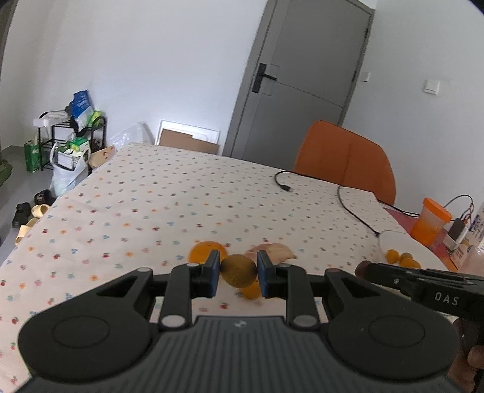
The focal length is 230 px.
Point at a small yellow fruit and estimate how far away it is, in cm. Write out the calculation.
Position in the image: (237, 269)
Opposite edges: (227, 282), (250, 259)
Size in the image = √((250 - 227)² + (282 - 259)²) = 33 px
Physical size ≈ 2.0 cm
Distance = focal length · physical size / size in the image = 230 · 2.0 / 33 = 13.9 cm
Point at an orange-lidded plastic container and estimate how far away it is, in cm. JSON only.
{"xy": [434, 216], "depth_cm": 40.8}
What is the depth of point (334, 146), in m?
0.75
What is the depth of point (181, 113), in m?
1.56
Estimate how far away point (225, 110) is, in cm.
158.5
